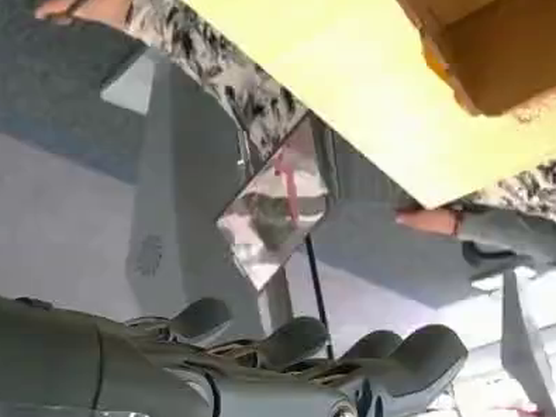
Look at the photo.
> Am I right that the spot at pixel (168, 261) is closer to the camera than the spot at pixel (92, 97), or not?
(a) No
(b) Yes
(b) Yes
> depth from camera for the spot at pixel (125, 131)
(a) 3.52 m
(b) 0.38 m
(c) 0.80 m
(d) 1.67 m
(d) 1.67 m
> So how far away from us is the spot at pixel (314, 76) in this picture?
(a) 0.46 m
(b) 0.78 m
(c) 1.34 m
(a) 0.46 m
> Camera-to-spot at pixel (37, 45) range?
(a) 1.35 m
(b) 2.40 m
(a) 1.35 m
